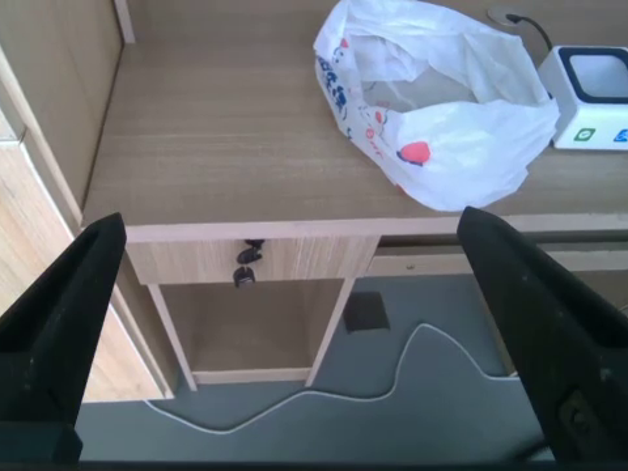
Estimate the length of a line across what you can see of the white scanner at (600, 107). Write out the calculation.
Actual span ≈ 12.2 cm
Endpoints: (600, 47), (600, 149)
Span in pixels = 149 − 47 = 102 px
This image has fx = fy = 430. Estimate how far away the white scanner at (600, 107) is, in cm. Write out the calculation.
Distance = focal length × actual span ÷ span in pixels = 430 × 12.2 ÷ 102 = 51.4 cm
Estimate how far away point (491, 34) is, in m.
0.524
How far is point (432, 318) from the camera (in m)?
1.171
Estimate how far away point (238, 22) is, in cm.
64.9
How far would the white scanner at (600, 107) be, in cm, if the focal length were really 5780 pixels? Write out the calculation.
Distance = focal length × actual span ÷ span in pixels = 5780 × 12.2 ÷ 102 = 691.3 cm
